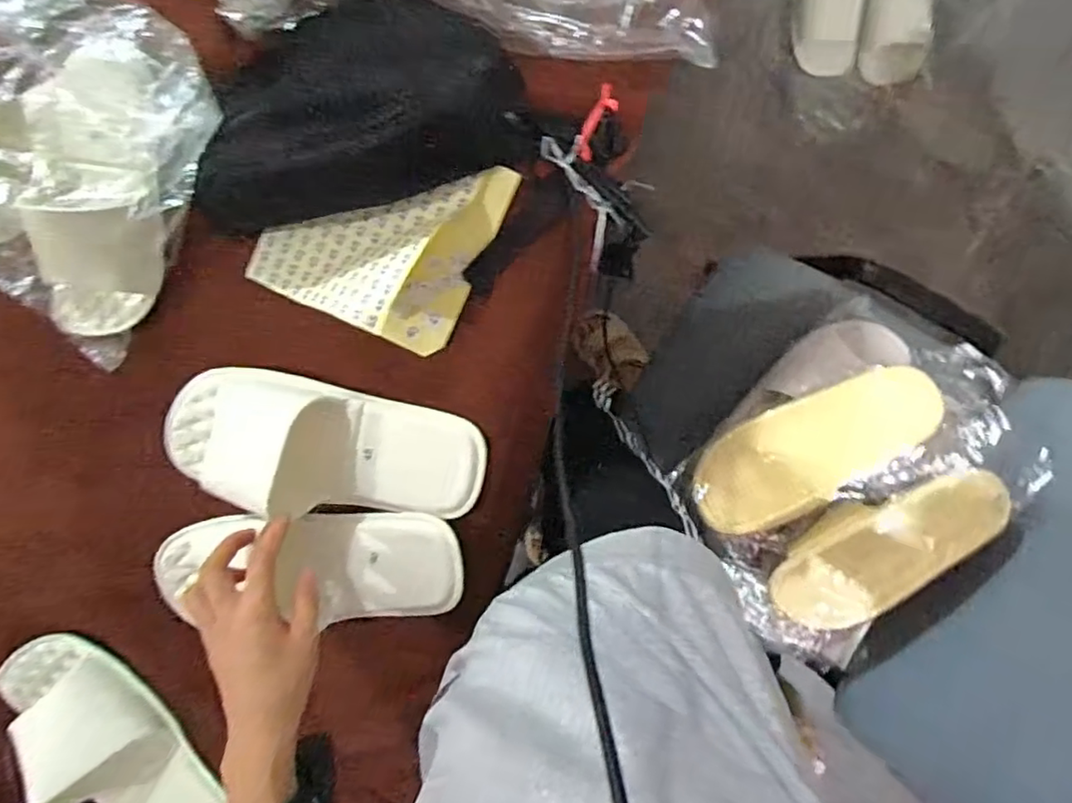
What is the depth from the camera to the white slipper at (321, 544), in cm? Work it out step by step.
Opposite edges: (152, 570), (463, 570)
Physical size across the line of sight ≈ 26.7 cm
Size in the image = 463 - 152 = 311 px
Focal length ≈ 640 px
Depth = focal length * physical size / size in the image = 640 * 26.7 / 311 = 54.9 cm
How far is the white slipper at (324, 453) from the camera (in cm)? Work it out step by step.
Opposite edges: (164, 422), (482, 483)
Physical size across the line of sight ≈ 27.8 cm
Size in the image = sqrt((482 - 164)^2 + (483 - 422)^2) = 324 px
Depth = focal length * physical size / size in the image = 640 * 27.8 / 324 = 54.9 cm
